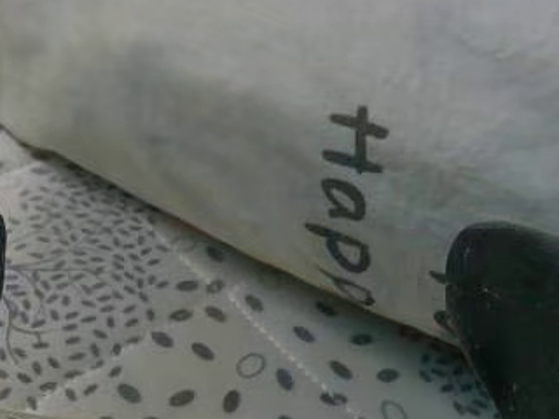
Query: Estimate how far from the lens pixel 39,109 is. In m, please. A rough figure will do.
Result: 0.28
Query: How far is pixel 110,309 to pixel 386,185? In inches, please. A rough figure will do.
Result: 4
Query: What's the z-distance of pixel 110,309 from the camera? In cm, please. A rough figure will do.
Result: 25
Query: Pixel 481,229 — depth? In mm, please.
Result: 106
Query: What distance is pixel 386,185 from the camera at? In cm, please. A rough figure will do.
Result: 21
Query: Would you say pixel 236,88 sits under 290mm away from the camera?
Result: yes
